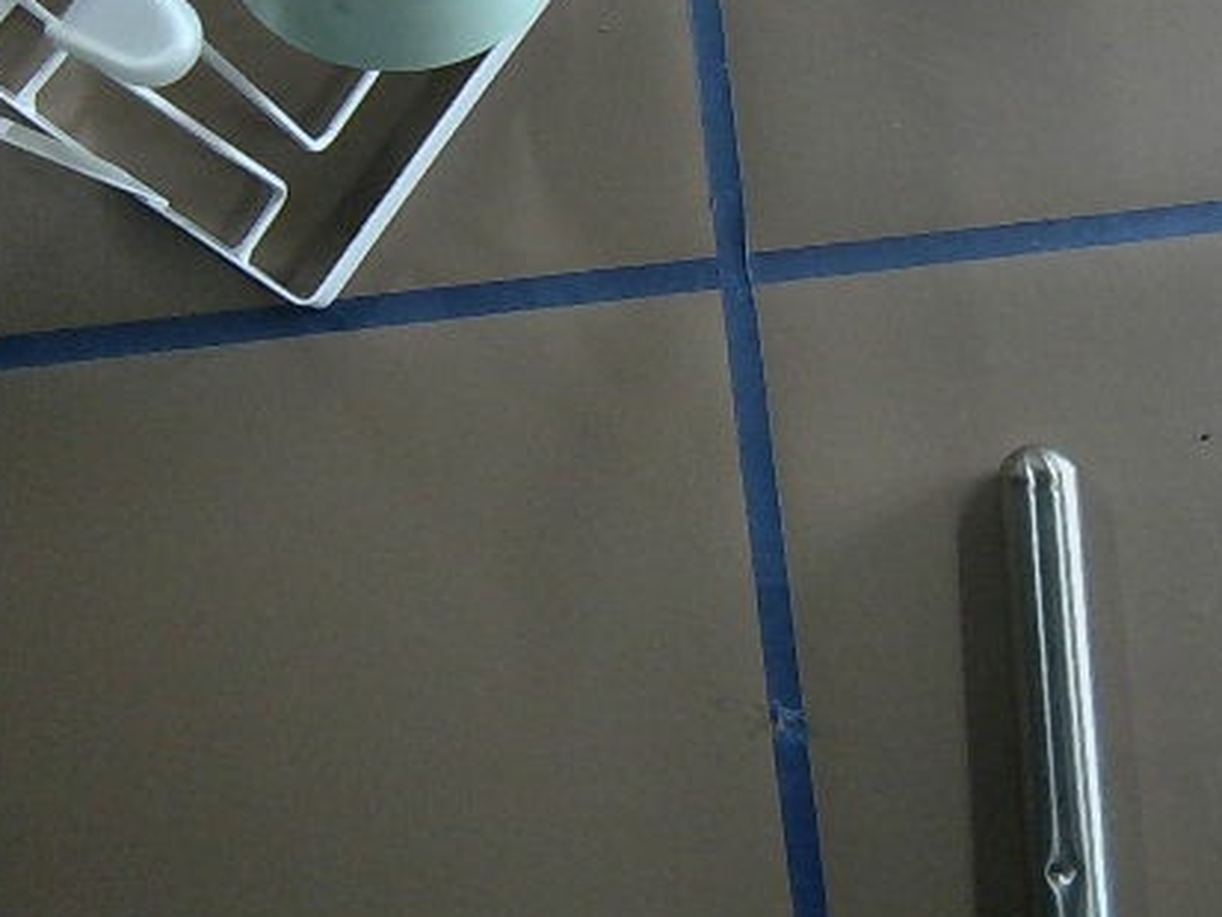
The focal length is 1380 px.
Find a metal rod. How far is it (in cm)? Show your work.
Position in the image: (1069, 868)
Endpoints: (1026, 728), (1097, 722)
Size in pixels = sqrt((1097 - 1026)**2 + (728 - 722)**2) = 71 px
Physical size ~ 2.0 cm
Depth = focal length * physical size / size in pixels = 1380 * 2.0 / 71 = 38.9 cm
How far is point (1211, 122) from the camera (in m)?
0.429
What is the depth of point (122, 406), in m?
0.399
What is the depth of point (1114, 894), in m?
0.390
